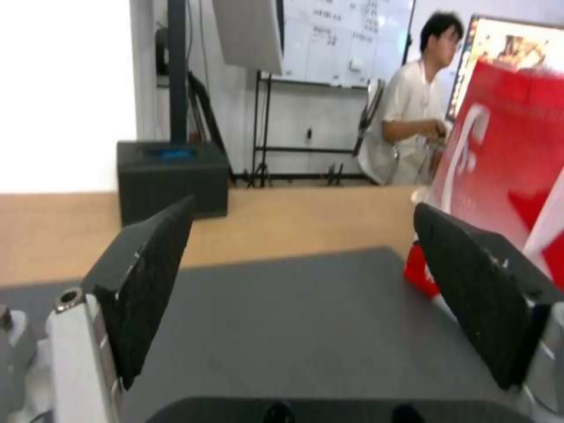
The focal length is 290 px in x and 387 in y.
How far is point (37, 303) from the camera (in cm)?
35.9
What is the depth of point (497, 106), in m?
0.314
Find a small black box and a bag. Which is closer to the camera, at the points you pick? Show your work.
Small black box: at (161, 172), depth ≈ 51.3 cm
Bag: at (500, 174), depth ≈ 32.1 cm
Compare the depths: 32.1 < 51.3
Closer to the camera: bag
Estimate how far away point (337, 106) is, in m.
3.296
